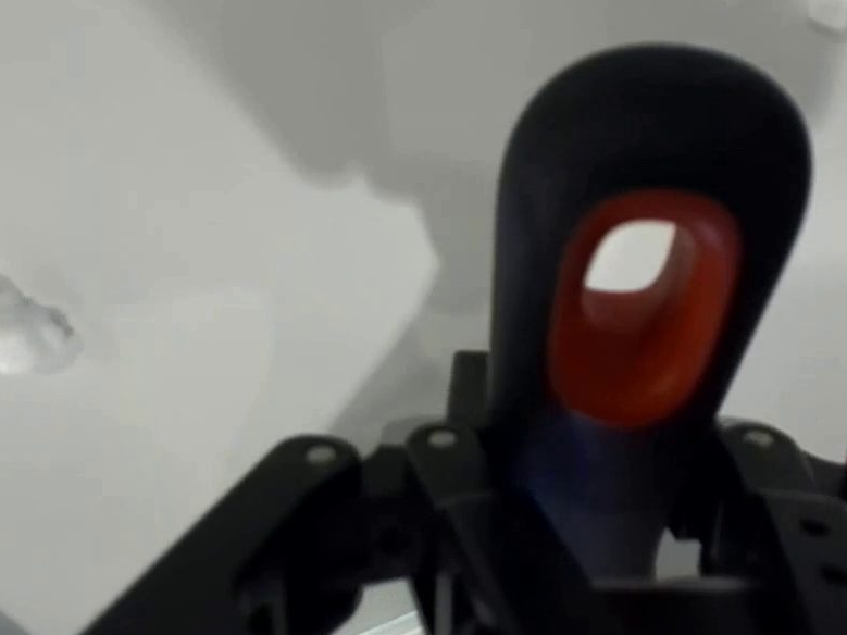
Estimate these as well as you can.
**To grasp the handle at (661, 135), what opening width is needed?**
roughly 3.7 centimetres

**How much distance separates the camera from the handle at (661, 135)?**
About 9.2 centimetres from the camera.

